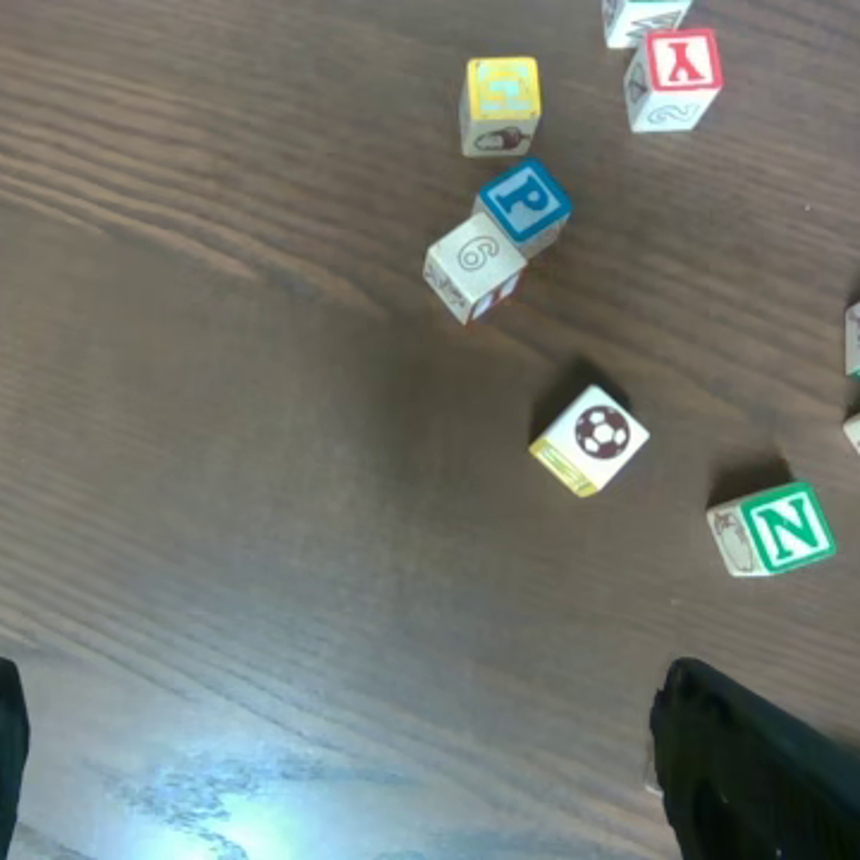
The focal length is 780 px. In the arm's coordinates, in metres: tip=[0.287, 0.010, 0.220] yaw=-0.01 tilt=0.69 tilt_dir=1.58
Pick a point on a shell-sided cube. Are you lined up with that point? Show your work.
Shell-sided cube: at (596, 438)
Spot straight below the gripper: (337, 641)
Gap right in the picture ≈ 0.100 m
Gap up in the picture ≈ 0.079 m
Picture right, in the arm's axes = (cos(yaw), sin(yaw)) = (cos(-0.01), sin(-0.01)) = (1.000, -0.010)
Picture up, in the arm's axes = (-sin(yaw), cos(yaw)) = (0.010, 1.000)
Move = gap right × picture right + gap up × picture up = 0.100 × (1.000, -0.010) + 0.079 × (0.010, 1.000) = (0.101, 0.078) m
New position = tip + move = (0.287, 0.010) + (0.101, 0.078) = (0.388, 0.088) m
Length of the move = √(0.101² + 0.078²) = 0.128 m
Lined up (within 0.02 m)? 0.128 ≥ 0.02, so no
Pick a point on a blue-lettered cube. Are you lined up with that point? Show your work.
Blue-lettered cube: at (526, 201)
Spot straight below the gripper: (337, 641)
Gap right in the picture ≈ 0.078 m
Gap up in the picture ≈ 0.180 m
Picture right, in the arm's axes = (cos(yaw), sin(yaw)) = (cos(-0.01), sin(-0.01)) = (1.000, -0.010)
Picture up, in the arm's axes = (-sin(yaw), cos(yaw)) = (0.010, 1.000)
Move = gap right × picture right + gap up × picture up = 0.078 × (1.000, -0.010) + 0.180 × (0.010, 1.000) = (0.080, 0.179) m
New position = tip + move = (0.287, 0.010) + (0.080, 0.179) = (0.367, 0.189) m
Length of the move = √(0.080² + 0.179²) = 0.196 m
Lined up (within 0.02 m)? 0.196 ≥ 0.02, so no
